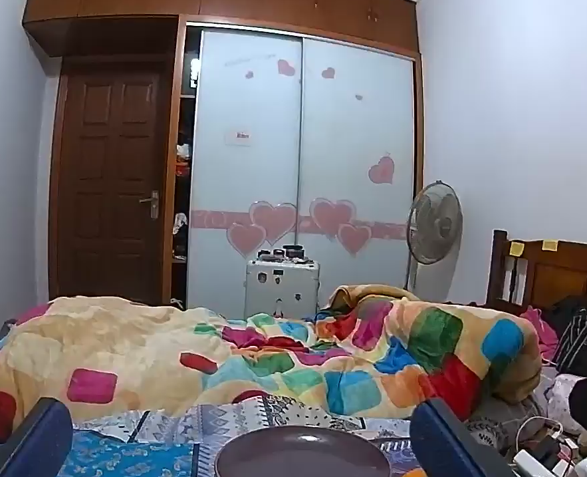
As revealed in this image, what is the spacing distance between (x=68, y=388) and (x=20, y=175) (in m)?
2.17

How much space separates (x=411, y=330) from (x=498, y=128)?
137.1 centimetres

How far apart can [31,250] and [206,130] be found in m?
1.50

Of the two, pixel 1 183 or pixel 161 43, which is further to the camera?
pixel 161 43

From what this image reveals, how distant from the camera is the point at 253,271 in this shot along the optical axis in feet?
6.53

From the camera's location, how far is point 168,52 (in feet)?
8.59

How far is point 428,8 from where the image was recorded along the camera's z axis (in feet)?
7.75

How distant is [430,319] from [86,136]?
102.40 inches

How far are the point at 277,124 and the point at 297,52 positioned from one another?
49.7cm

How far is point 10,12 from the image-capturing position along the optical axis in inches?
65.59

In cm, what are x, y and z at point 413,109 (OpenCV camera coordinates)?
(80.3, -85.6, 253.0)

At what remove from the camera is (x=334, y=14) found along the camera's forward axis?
235.5 cm

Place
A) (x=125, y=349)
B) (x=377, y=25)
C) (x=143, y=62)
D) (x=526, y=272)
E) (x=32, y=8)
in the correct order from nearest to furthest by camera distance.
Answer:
1. (x=125, y=349)
2. (x=526, y=272)
3. (x=32, y=8)
4. (x=377, y=25)
5. (x=143, y=62)

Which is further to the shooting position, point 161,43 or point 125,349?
point 161,43

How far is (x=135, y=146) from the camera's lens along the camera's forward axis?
2.67m

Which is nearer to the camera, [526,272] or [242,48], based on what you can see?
[526,272]

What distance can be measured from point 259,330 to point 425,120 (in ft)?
6.30

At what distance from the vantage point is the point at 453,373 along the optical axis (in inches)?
31.26

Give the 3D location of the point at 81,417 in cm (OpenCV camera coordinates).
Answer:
(-36.1, 30.3, 58.4)

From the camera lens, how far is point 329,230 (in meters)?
2.41

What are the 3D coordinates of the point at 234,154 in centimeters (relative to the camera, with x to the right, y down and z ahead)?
(-32.5, -48.2, 229.3)

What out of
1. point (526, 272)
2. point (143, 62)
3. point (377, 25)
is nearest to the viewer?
point (526, 272)

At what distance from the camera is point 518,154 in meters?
1.69
